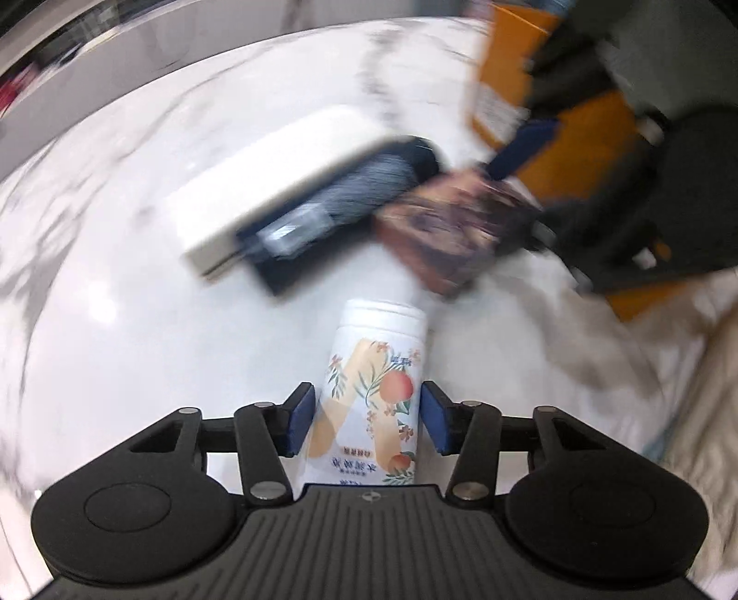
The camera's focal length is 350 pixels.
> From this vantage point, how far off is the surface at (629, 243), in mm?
75
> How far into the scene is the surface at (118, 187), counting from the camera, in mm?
220
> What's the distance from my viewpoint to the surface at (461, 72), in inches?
12.1
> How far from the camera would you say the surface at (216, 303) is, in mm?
180
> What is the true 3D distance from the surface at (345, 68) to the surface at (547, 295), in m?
0.297
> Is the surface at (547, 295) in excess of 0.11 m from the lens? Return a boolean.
True
